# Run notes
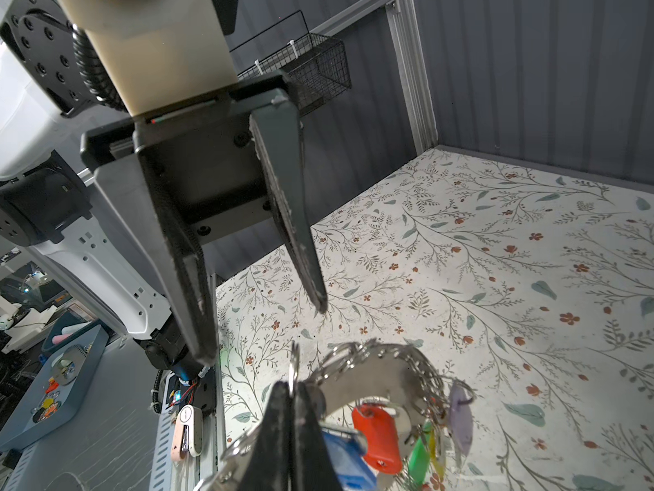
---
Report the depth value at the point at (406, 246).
565mm.

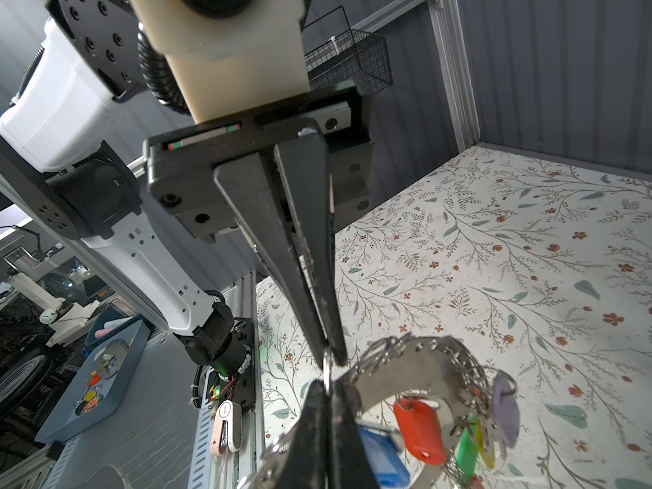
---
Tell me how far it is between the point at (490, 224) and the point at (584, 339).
240mm.

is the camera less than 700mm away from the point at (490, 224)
Yes.

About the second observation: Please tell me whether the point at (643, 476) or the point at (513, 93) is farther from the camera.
The point at (513, 93).

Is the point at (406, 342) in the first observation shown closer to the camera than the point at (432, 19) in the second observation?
Yes.

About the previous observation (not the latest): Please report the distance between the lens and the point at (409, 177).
746mm.

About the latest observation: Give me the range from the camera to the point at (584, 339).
319mm.

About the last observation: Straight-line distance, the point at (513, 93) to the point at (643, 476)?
652mm.

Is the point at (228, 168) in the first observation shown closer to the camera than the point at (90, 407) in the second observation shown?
Yes.

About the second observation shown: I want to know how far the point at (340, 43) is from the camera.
614mm.

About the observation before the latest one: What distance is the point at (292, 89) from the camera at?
132mm.

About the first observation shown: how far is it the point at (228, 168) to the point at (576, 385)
395mm.

